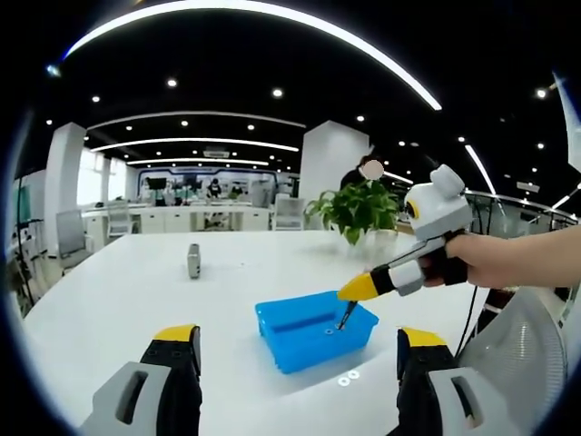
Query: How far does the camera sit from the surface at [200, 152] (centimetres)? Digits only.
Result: 444.8
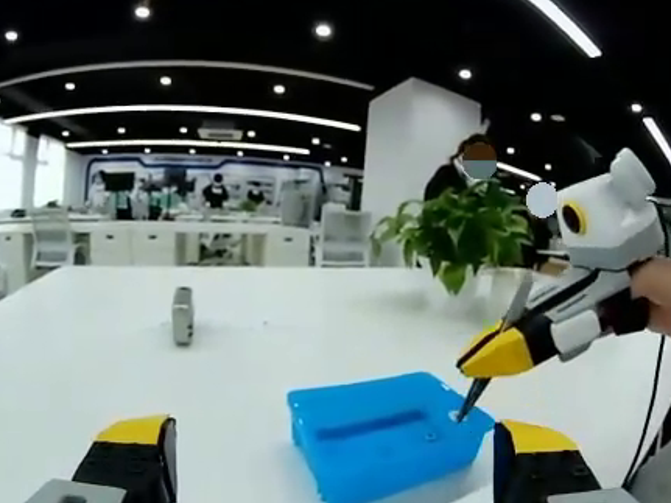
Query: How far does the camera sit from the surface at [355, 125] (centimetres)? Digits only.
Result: 505.0
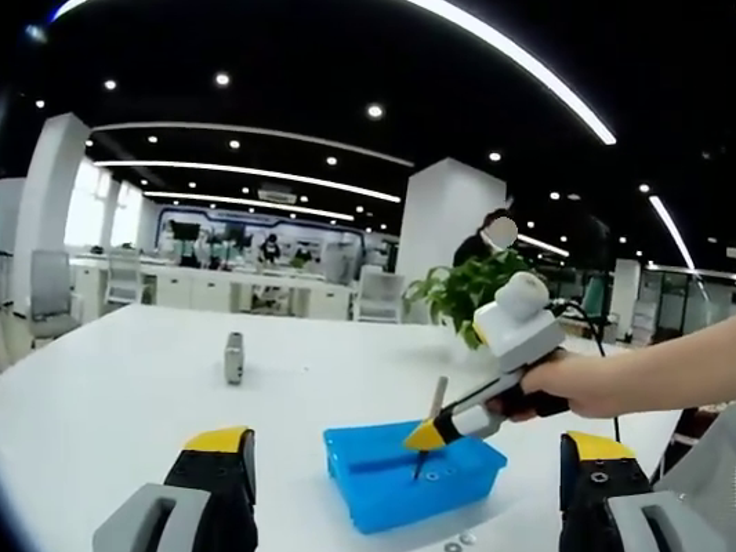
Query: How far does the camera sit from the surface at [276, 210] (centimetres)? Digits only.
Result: 522.2
